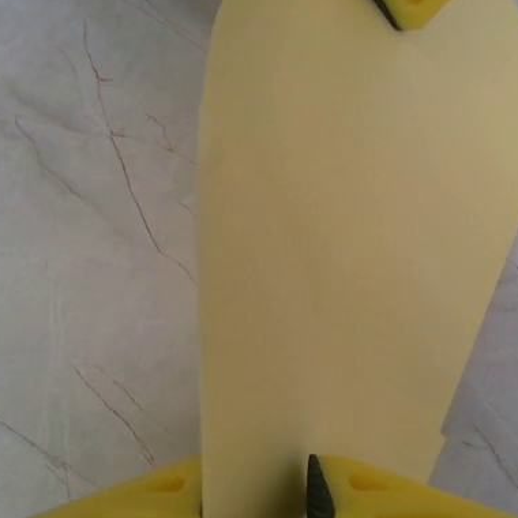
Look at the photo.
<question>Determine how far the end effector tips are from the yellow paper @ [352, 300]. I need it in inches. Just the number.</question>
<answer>1.7</answer>
